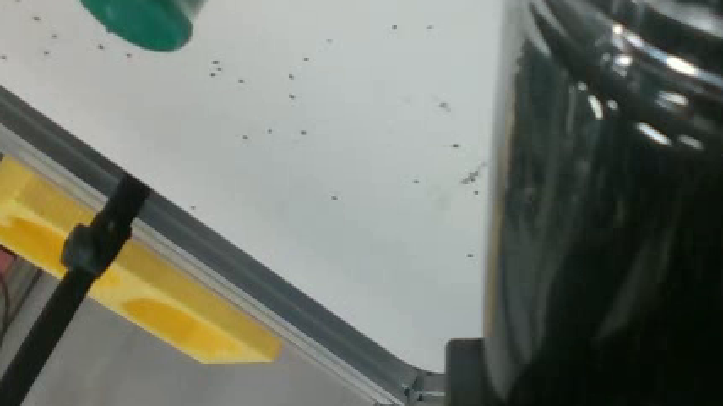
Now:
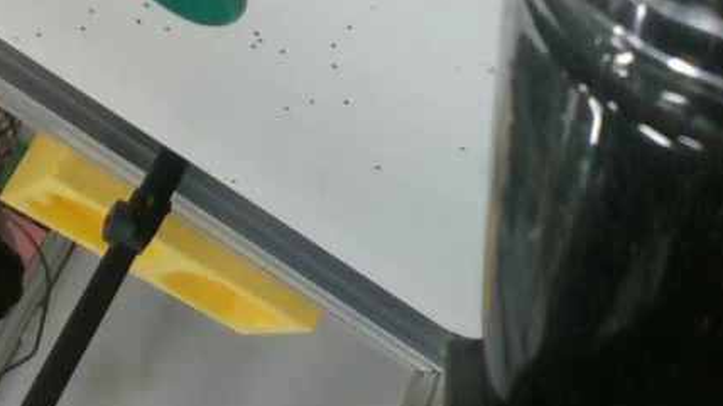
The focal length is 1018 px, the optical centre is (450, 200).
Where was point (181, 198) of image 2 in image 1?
[142, 224]
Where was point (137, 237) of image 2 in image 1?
[96, 261]
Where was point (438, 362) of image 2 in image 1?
[398, 396]
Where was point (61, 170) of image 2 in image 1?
[24, 193]
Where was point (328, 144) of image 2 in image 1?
[286, 173]
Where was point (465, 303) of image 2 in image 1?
[421, 335]
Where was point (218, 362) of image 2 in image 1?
[179, 392]
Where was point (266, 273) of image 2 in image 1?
[227, 301]
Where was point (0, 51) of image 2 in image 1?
out of view
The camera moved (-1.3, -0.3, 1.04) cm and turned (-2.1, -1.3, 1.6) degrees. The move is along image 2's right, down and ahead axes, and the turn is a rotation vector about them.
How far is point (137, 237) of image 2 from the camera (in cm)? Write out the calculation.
Same point in image 1: (96, 261)
Lens distortion: small
Without the rotation = (96, 261) rotated by (2.1, 1.3, -1.6) degrees = (124, 233)
Parallax in x = 124 - 137 = -13 px
Pixels from centre = 124 - 450 = -326 px
Depth = (focal length · move right - pixels from centre · move ahead) / parallax = (1018 · (-1.3) - (-326) · 1.04) / (-13) = (-1323.4 - (-339.04)) / (-13) = -984.36 / (-13) = 75.7 cm
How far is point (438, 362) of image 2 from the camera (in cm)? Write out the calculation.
Same point in image 1: (398, 396)
Lens distortion: small
Without the rotation = (398, 396) rotated by (2.1, 1.3, -1.6) degrees = (426, 358)
Parallax in x = 426 - 438 = -12 px
Pixels from centre = 426 - 450 = -24 px
Depth = (focal length · move right - pixels from centre · move ahead) / parallax = (1018 · (-1.3) - (-24) · 1.04) / (-12) = (-1323.4 - (-24.96)) / (-12) = -1298.44 / (-12) = 108.2 cm
